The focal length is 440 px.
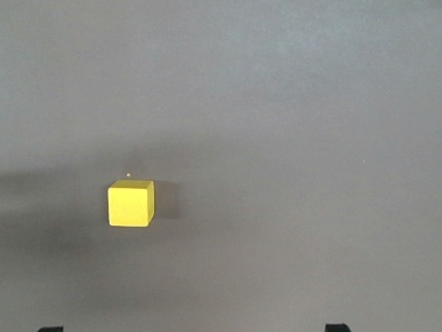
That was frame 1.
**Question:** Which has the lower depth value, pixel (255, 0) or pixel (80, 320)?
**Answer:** Pixel (255, 0)

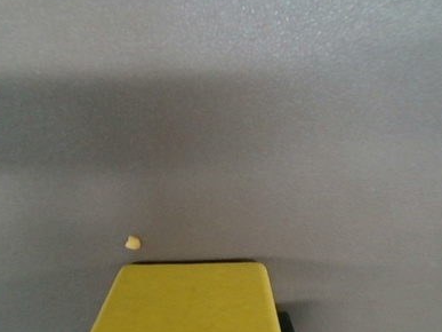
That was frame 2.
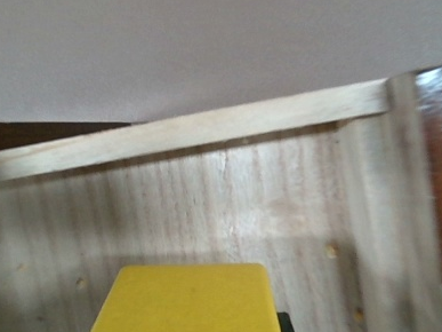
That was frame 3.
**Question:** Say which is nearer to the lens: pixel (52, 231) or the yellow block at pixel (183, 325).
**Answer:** The yellow block at pixel (183, 325)

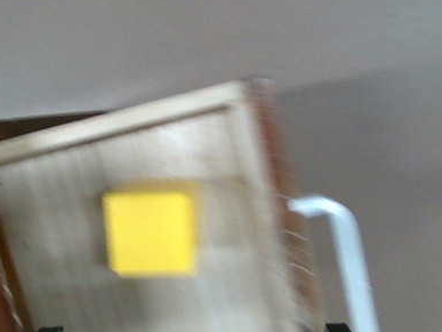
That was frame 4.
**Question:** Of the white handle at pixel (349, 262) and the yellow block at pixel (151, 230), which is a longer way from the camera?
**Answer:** The white handle

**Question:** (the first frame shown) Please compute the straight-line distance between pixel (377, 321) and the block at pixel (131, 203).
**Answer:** 37.9 cm

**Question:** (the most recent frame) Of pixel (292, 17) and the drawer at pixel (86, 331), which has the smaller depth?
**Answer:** The drawer at pixel (86, 331)

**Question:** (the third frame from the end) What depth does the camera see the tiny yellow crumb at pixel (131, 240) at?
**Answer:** 14.2 cm

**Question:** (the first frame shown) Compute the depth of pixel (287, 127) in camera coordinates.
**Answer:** 57.1 cm

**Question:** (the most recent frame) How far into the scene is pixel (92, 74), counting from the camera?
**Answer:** 42.0 cm

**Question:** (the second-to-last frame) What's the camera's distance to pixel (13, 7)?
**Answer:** 32.0 cm

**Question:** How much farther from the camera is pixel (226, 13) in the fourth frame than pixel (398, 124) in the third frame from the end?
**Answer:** 26.1 cm

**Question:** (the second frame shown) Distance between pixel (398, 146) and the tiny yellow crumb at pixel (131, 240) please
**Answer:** 8.9 cm

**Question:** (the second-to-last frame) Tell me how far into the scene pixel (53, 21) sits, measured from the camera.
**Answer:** 31.5 cm

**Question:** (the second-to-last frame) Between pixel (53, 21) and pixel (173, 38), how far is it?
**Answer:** 8.9 cm

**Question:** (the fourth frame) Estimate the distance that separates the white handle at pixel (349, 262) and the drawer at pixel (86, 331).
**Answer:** 17.3 cm

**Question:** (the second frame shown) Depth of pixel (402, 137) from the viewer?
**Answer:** 13.6 cm

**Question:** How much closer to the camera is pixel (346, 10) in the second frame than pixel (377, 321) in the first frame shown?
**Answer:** 48.8 cm

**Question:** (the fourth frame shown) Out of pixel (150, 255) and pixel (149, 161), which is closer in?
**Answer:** Pixel (150, 255)

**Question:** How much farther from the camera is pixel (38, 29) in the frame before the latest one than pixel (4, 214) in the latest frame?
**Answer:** 7.2 cm

